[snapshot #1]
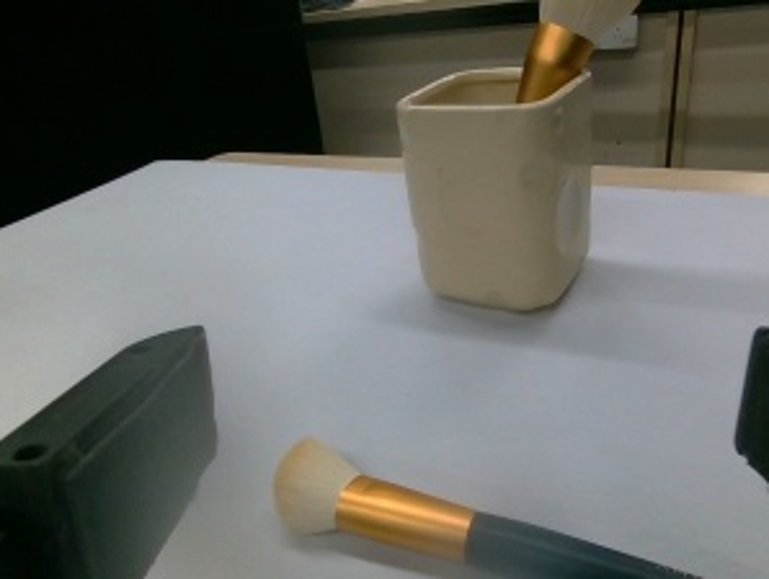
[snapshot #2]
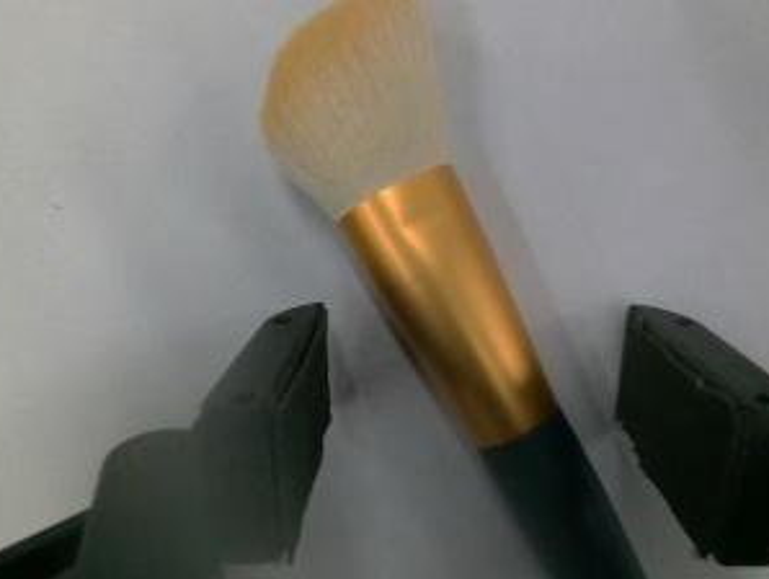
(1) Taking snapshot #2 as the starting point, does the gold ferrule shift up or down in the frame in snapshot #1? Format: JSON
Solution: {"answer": "down"}
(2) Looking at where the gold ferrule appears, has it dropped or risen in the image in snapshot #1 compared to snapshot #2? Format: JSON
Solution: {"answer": "dropped"}
